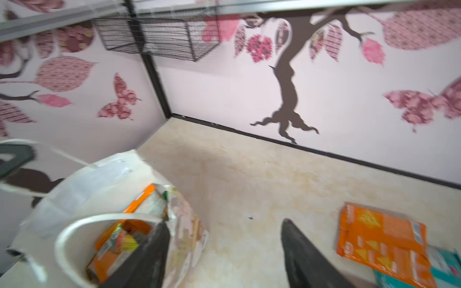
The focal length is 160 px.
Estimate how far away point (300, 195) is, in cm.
47.4
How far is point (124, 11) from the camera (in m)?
0.568
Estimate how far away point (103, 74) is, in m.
0.579
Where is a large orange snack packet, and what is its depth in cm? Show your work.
Location: (381, 240)
Opposite edges: (382, 272), (397, 217)
Span in the image = sqrt((397 - 382)^2 + (272 - 217)^2) = 57 px
Physical span ≈ 12.6 cm
Depth = focal length * physical span / span in the image = 160 * 12.6 / 57 = 35.4 cm
